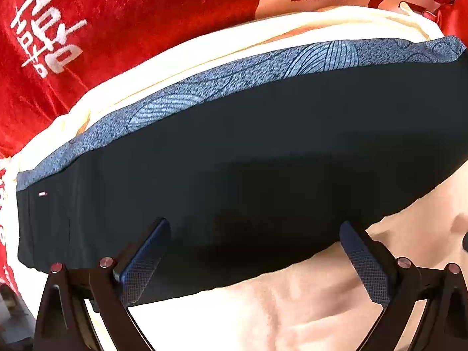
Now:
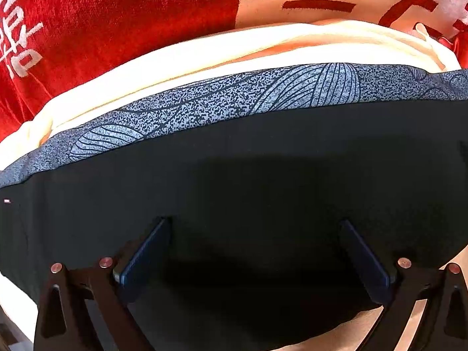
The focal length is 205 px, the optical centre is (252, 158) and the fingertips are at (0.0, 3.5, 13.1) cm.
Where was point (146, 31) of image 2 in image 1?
[184, 24]
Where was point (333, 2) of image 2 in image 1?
out of view
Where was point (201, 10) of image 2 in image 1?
[230, 6]
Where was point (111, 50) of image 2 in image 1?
[151, 42]
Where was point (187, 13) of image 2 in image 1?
[219, 8]
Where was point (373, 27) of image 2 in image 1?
[363, 9]
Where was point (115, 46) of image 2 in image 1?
[155, 38]
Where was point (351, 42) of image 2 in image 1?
[348, 23]
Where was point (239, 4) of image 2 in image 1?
[260, 1]
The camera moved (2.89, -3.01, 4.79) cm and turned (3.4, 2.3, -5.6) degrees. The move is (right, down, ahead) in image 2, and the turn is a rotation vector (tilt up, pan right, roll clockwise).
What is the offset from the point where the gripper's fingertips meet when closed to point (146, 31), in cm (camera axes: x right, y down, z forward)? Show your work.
In image 1: (184, 24)
Lens distortion: too large to triangulate
Depth ≈ 14.4 cm
Right of the camera ≈ -9.8 cm
Down from the camera ≈ -11.7 cm
Offset = (right, down, depth) - fingertips = (-9.8, -11.7, 14.4) - (0.0, 3.5, 13.1) = (-9.8, -15.2, 1.3) cm
Is that point where the fingertips would close? no
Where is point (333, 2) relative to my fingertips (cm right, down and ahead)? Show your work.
In image 1: out of view, so can't triangulate
Depth ≈ 14.7 cm
Right of the camera ≈ 8.1 cm
Down from the camera ≈ -15.5 cm
Offset = (right, down, depth) - fingertips = (8.1, -15.5, 14.7) - (0.0, 3.5, 13.1) = (8.1, -19.0, 1.6) cm
Is that point where the fingertips would close? no
